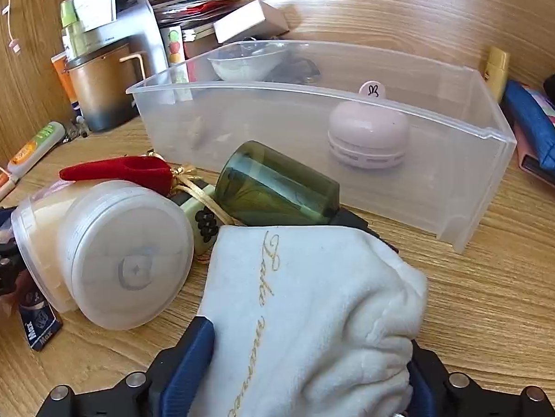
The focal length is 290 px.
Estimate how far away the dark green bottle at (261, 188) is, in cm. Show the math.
True span ≈ 5.6 cm
Endpoints: (223, 169), (329, 222)
Apparent span = √((329 - 223)² + (222 - 169)²) = 119 px
Distance from the camera = focal length · true span / apparent span = 290 · 5.6 / 119 = 13.6 cm
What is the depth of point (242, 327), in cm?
9.6
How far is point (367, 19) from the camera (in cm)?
27.5
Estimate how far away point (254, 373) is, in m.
0.084
